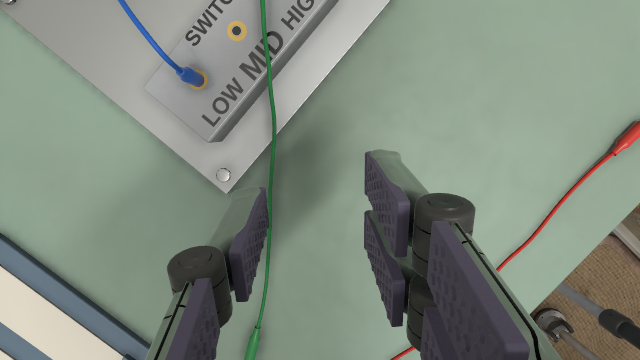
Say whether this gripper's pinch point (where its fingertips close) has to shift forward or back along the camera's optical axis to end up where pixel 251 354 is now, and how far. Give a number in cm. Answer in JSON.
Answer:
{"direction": "forward", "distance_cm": 12.5}

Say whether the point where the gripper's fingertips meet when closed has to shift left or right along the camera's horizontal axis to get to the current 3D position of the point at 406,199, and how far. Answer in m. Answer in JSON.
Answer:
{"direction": "right", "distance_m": 0.025}

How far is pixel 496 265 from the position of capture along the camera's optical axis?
257 millimetres

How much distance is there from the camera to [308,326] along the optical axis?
10.26 inches

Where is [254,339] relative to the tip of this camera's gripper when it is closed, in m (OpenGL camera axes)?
(-0.046, -0.099, -0.124)

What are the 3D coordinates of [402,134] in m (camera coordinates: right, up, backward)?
(0.057, 0.032, -0.243)

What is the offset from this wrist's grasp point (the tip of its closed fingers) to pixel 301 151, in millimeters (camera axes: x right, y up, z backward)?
(-12, 36, -114)

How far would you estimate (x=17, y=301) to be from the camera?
0.246 meters

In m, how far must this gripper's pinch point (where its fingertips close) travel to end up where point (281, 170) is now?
0.120

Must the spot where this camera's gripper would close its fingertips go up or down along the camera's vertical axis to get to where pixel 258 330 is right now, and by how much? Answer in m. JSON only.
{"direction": "down", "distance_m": 0.093}

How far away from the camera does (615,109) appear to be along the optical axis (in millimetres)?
243

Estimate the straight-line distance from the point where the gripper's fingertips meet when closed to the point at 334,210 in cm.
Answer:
12.0

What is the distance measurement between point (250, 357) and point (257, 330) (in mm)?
21

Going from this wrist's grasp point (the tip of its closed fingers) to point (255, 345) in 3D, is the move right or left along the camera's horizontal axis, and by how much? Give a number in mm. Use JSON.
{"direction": "left", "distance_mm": 46}

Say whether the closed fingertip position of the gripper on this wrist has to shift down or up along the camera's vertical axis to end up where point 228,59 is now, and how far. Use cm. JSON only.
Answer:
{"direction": "up", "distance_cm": 8.6}

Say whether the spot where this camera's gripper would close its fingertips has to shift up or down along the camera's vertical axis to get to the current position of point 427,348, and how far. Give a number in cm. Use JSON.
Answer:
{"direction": "down", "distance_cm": 2.7}

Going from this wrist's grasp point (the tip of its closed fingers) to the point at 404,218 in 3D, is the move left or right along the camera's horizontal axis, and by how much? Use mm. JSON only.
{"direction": "right", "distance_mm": 24}

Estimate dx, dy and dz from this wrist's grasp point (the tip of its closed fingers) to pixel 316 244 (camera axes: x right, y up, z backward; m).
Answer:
(-0.001, -0.030, -0.123)
